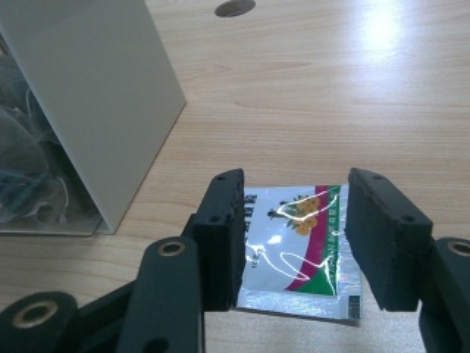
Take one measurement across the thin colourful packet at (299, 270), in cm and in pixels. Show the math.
Actual size ≈ 6.7 cm
Endpoints: (299, 187), (299, 315)
Size in pixels = 315 − 187 = 128 px
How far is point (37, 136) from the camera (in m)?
0.15
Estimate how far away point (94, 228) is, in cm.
18.7
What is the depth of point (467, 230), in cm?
15.9
